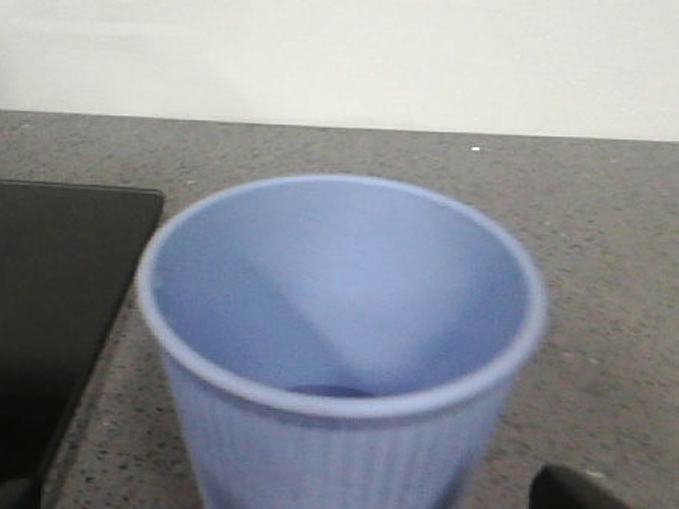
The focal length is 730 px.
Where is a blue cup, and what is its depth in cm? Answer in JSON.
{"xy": [337, 416], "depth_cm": 12.6}
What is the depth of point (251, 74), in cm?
45.8
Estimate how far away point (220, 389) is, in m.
0.131
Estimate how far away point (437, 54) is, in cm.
44.4
